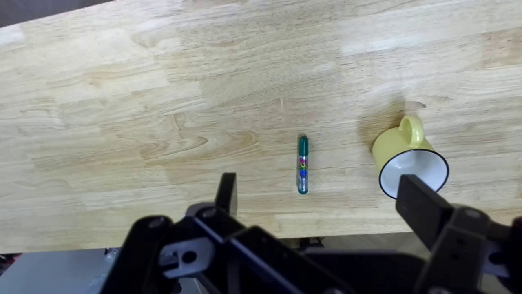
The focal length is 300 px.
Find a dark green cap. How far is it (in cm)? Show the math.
Location: (303, 140)
Opposite edges: (303, 136), (303, 156)
Apparent span = 156 - 136 = 20 px
Physical span ~ 3.6 cm
Depth = focal length * physical span / apparent span = 300 * 3.6 / 20 = 54.0 cm
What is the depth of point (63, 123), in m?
0.573
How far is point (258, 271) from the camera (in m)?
0.083
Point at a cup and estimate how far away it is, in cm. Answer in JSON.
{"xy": [421, 161], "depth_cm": 49.7}
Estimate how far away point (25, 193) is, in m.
0.687
